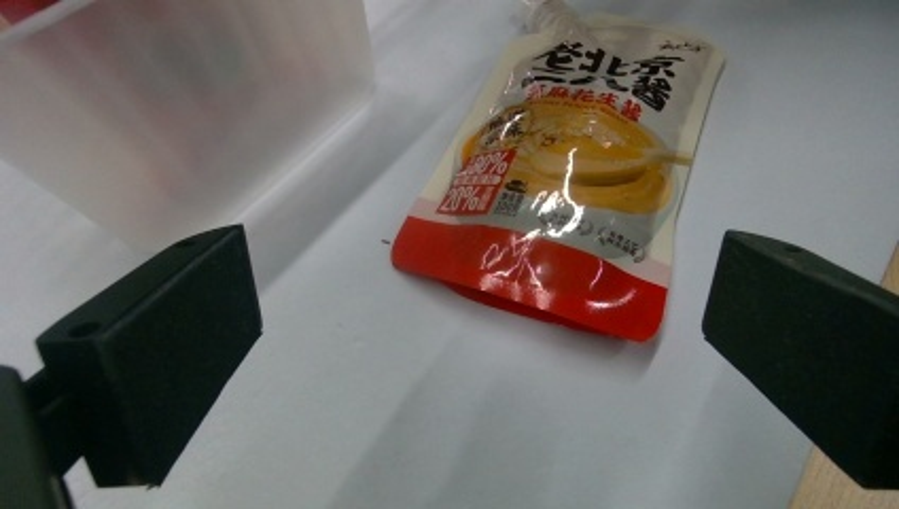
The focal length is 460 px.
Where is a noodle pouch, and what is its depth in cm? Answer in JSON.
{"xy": [537, 227], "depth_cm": 14.7}
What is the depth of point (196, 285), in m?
0.071
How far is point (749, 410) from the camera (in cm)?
12.8
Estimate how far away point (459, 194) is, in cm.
16.9
